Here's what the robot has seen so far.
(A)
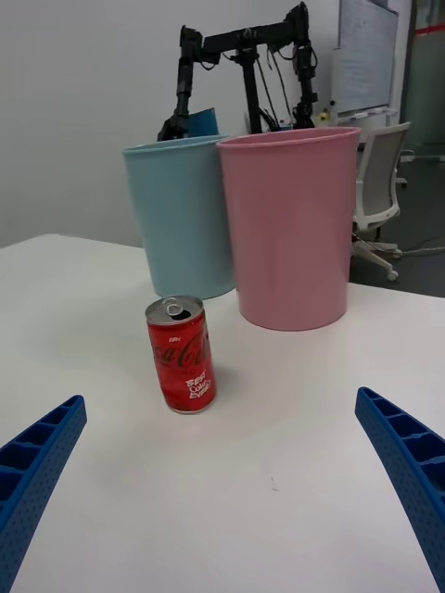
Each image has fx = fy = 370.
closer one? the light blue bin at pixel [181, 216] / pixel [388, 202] The light blue bin at pixel [181, 216]
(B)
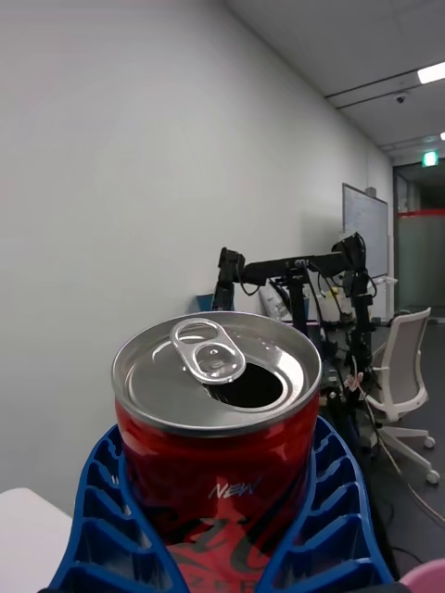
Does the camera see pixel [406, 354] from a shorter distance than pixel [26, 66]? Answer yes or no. No
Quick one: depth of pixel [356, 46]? ~293.2 cm
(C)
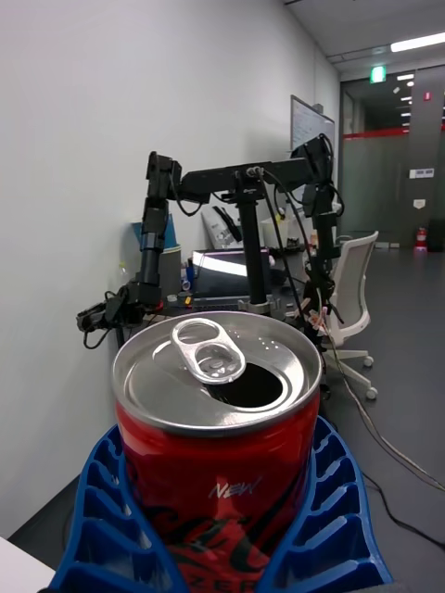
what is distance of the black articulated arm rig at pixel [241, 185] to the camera ~61.6 cm
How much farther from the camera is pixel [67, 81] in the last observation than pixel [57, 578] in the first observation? 113.7 cm
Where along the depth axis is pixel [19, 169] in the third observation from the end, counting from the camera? ~140.3 cm
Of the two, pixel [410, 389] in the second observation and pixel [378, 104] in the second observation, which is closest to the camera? Pixel [410, 389] in the second observation
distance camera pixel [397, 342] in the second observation ~195.4 cm
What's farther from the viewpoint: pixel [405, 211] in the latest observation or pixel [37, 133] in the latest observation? Pixel [405, 211] in the latest observation
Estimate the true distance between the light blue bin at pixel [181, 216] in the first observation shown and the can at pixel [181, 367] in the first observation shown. ~24.8 cm
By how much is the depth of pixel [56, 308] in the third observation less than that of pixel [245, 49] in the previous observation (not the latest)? 100.5 cm
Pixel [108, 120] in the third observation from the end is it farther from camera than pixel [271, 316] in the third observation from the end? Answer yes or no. Yes
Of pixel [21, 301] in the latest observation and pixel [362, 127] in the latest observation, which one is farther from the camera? Pixel [362, 127] in the latest observation
